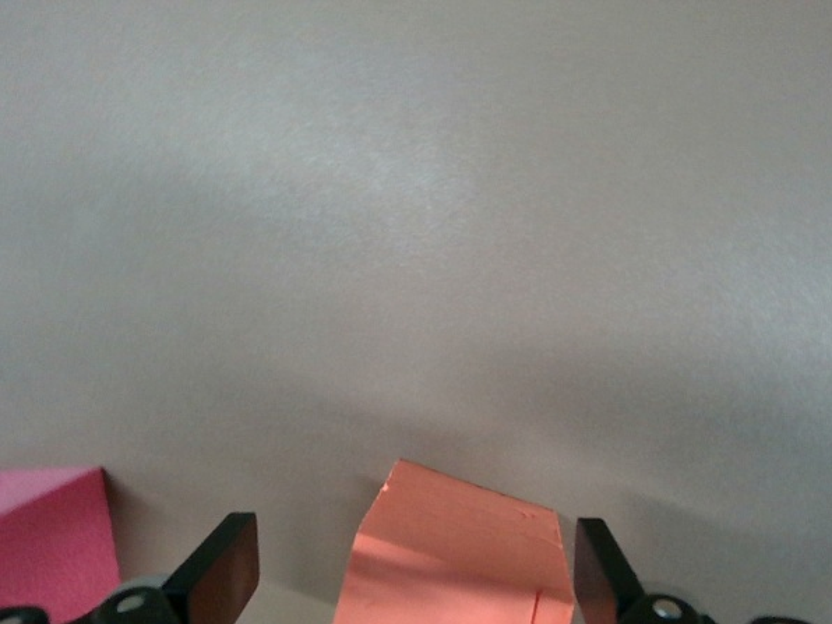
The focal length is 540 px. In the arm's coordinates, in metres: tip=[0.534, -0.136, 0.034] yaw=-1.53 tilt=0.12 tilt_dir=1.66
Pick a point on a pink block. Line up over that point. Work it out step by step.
Pink block: pixel (457, 585)
Going straight down, the gripper lands at: (417, 545)
Gap right in the image: about 0.015 m
Gap up in the image: about 0.000 m
Image right, in the arm's axes = (cos(yaw), sin(yaw)) = (cos(-1.53), sin(-1.53)) = (0.041, -0.999)
Image up, in the arm's axes = (-sin(yaw), cos(yaw)) = (0.999, 0.041)
Move = gap right * image right + gap up * image up = 0.015 * (0.041, -0.999) + 0.000 * (0.999, 0.041) = (0.001, -0.015) m
New position = tip + move = (0.534, -0.136) + (0.001, -0.015) = (0.535, -0.151) m
Length of the move = sqrt(0.001^2 + (-0.015)^2) = 0.015 m
Lined up already (within 0.02 m)? 0.015 < 0.02, so yes
